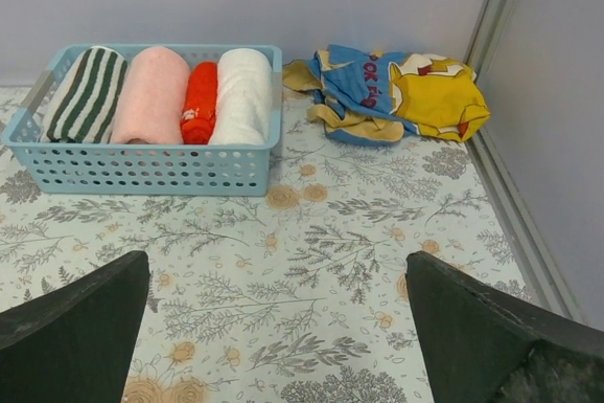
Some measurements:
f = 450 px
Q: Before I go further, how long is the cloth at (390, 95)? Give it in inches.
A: approximately 10.5 inches
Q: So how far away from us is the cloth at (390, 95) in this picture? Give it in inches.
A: approximately 23.6 inches
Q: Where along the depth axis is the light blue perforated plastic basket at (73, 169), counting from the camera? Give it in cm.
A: approximately 49.7 centimeters
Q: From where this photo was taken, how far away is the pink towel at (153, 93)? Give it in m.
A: approximately 0.527 meters
